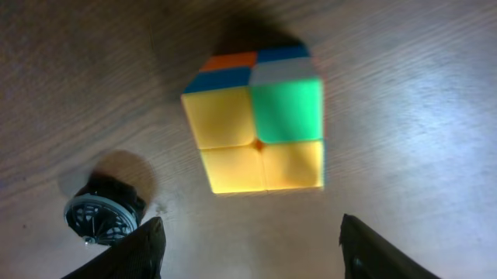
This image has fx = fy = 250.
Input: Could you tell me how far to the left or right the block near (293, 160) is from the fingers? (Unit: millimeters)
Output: right 19
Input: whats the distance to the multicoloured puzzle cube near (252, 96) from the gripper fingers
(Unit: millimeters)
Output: 50
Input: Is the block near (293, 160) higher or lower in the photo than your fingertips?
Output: higher
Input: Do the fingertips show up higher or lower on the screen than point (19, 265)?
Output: higher
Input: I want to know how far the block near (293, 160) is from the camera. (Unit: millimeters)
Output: 98
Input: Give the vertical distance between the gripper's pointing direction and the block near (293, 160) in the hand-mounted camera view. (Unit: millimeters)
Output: up 23
